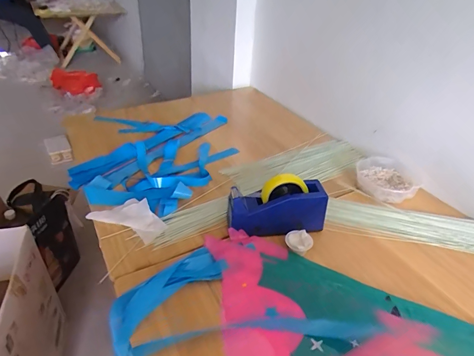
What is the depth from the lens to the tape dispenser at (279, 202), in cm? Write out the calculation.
Edges: (227, 208), (328, 199)
Actual size across the view ≈ 21.2 cm
Size in the image = √((328 − 227)² + (208 − 199)²) = 101 px
Focal length ≈ 330 px
Distance from the camera = focal length × actual size ÷ size in the image = 330 × 21.2 ÷ 101 = 69.3 cm
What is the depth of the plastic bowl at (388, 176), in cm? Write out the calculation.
Edges: (357, 162), (415, 194)
Actual size across the view ≈ 17.4 cm
Size in the image = √((415 − 357)² + (194 − 162)²) = 66 px
Distance from the camera = focal length × actual size ÷ size in the image = 330 × 17.4 ÷ 66 = 87.0 cm
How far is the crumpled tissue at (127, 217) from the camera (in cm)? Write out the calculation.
Edges: (90, 212), (154, 239)
Actual size across the view ≈ 15.4 cm
Size in the image = √((154 − 90)² + (239 − 212)²) = 69 px
Distance from the camera = focal length × actual size ÷ size in the image = 330 × 15.4 ÷ 69 = 73.7 cm
